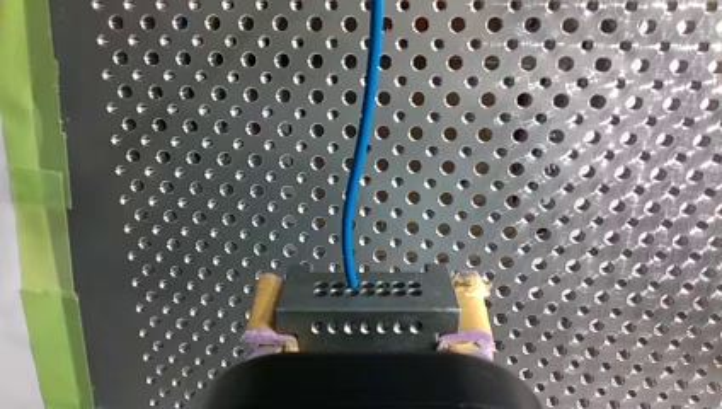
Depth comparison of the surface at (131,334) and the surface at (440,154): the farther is the surface at (131,334).
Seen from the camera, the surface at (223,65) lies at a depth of 12.1 inches.
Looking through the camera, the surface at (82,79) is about 12.5 inches away.
